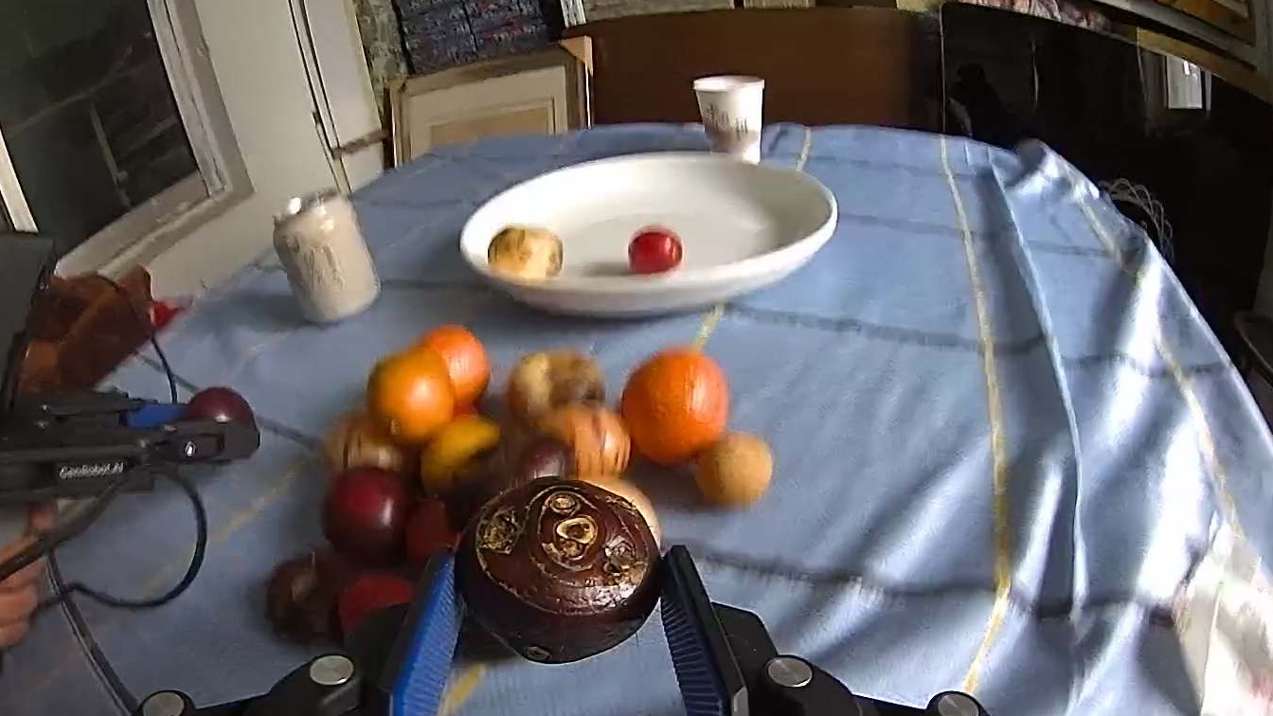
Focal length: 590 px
| the red fruit at 367,505 ↔ the large orange at 672,406 distance | 11.9 cm |
| the large orange at 672,406 physical width | 4.3 cm |
| depth at the blue cloth at 998,411 | 21.6 cm |
